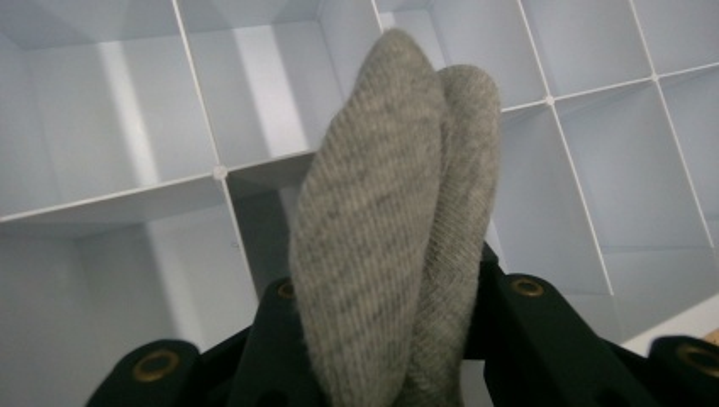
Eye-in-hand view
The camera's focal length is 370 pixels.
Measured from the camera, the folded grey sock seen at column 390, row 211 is 0.057m away.
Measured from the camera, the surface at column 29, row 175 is 0.119m away.
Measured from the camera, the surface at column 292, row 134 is 0.160m away.
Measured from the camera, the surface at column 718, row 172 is 0.185m away.
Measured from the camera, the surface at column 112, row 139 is 0.140m away.
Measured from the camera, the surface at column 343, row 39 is 0.151m away.
